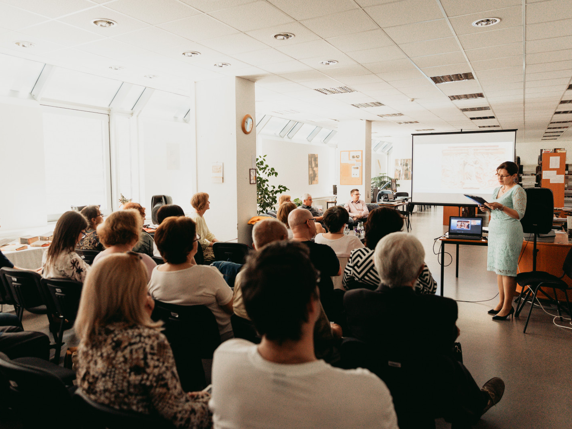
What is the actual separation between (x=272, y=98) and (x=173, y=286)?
6406 millimetres

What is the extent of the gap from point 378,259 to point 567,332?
3.17m

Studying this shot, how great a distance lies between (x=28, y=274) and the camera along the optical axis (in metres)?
2.94

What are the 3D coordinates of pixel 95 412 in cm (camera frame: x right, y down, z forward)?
(-58, 60, 121)

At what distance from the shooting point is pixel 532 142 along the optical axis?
1898 cm

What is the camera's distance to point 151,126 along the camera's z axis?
25.7 ft

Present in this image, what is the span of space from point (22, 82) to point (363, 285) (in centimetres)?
600

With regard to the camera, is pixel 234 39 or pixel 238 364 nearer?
pixel 238 364

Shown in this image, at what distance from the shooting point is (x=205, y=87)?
20.8 ft

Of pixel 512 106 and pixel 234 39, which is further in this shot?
pixel 512 106

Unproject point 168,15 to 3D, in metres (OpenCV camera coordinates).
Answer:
(-1.11, -1.88, 3.79)

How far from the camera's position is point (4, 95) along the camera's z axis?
561 centimetres

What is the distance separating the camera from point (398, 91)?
7419 mm

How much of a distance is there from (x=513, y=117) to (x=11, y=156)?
36.2 ft

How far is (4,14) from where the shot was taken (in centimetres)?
368

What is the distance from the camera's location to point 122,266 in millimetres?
1345

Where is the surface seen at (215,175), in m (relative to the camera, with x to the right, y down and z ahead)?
(-1.11, -0.61, 6.32)

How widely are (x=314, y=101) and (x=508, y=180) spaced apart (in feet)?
15.9

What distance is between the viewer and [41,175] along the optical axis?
5993 mm

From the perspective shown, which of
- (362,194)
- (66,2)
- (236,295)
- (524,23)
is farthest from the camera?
(362,194)

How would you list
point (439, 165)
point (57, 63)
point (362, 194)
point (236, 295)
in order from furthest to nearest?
point (362, 194), point (439, 165), point (57, 63), point (236, 295)

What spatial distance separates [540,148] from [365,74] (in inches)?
650

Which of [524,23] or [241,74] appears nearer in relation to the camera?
[524,23]
